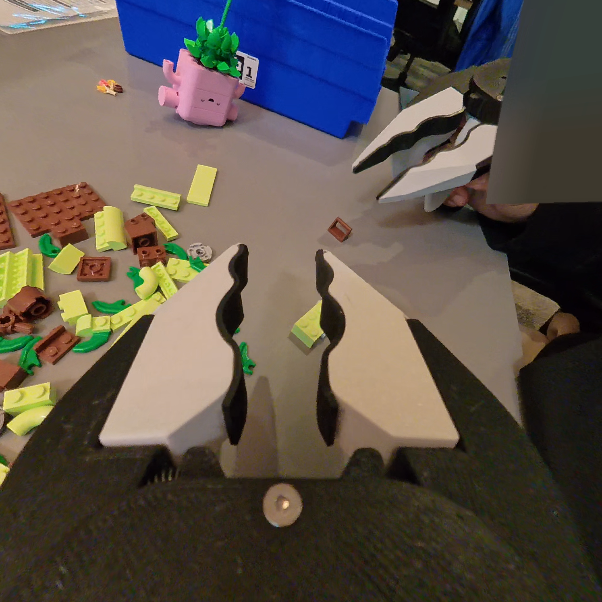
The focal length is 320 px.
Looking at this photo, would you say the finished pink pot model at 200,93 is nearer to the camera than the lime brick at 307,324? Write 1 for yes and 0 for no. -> 0
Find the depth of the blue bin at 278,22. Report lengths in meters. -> 0.286 meters
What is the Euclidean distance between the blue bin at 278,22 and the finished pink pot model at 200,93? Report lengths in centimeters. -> 10.2 centimeters
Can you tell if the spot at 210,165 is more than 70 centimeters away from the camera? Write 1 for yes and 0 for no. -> 0
